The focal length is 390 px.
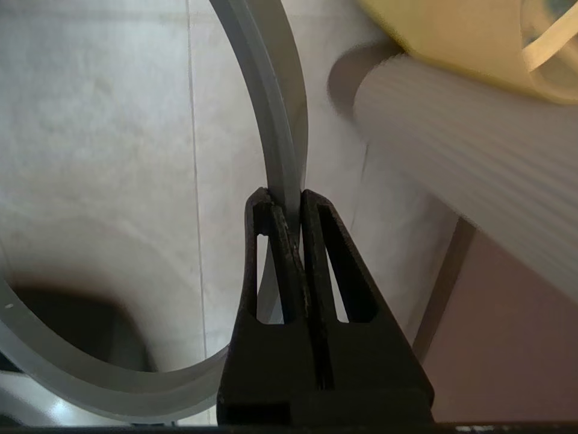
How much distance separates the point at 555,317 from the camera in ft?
2.264

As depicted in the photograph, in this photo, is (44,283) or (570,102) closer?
(570,102)

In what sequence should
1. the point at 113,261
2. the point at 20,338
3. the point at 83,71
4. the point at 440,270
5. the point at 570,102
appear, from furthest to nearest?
the point at 440,270
the point at 113,261
the point at 83,71
the point at 570,102
the point at 20,338

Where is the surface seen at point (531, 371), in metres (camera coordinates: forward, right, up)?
(0.755, 0.459, -0.293)

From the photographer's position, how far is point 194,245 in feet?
2.299

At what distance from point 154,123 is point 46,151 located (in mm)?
157

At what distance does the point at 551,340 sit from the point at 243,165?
61.9 cm

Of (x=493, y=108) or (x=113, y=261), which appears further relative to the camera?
(x=113, y=261)

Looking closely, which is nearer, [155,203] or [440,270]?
[155,203]

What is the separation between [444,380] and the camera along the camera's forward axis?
1011mm

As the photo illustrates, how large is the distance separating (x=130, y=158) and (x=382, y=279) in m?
0.612

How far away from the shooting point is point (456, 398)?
3.218ft

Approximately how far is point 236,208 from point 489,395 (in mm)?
700

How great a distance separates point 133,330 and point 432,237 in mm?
671

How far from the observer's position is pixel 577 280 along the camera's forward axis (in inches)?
11.83

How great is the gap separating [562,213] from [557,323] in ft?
1.630

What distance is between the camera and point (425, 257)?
0.922 m

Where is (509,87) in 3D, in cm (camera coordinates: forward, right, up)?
(37.0, 20.3, 12.0)

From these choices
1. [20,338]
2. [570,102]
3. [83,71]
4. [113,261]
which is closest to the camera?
[20,338]

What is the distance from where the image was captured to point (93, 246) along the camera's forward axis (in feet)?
2.083

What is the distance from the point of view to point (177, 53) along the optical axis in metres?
0.528

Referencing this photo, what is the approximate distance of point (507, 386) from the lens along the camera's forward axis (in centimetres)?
81.6

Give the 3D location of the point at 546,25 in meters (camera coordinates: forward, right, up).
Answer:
(0.296, 0.190, 0.142)
